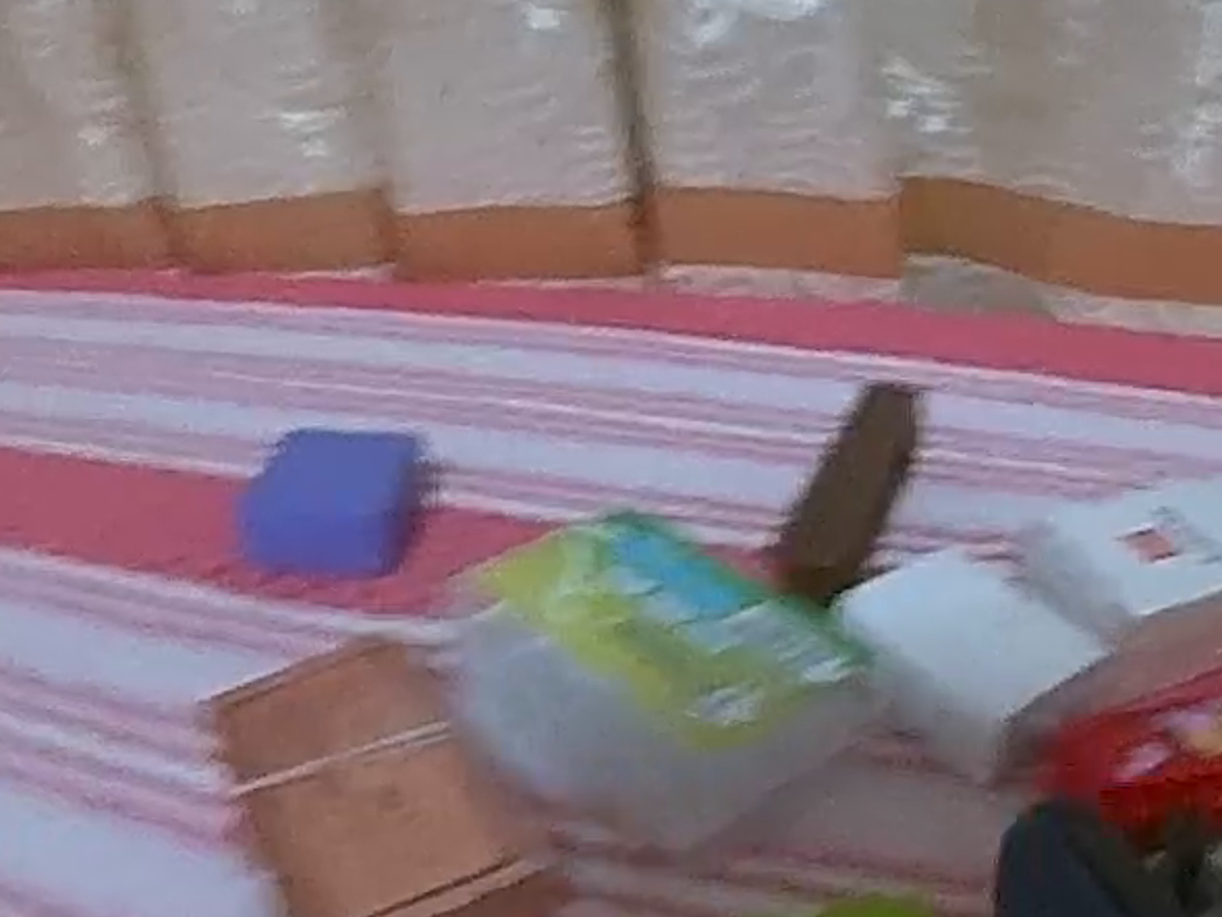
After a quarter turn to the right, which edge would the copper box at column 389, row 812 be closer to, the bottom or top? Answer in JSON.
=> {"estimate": "top"}
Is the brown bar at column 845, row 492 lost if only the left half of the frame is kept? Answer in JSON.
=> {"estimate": "yes"}
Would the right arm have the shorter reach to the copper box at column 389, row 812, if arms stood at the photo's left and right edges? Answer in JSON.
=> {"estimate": "no"}
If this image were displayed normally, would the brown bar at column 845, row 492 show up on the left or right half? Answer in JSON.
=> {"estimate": "right"}
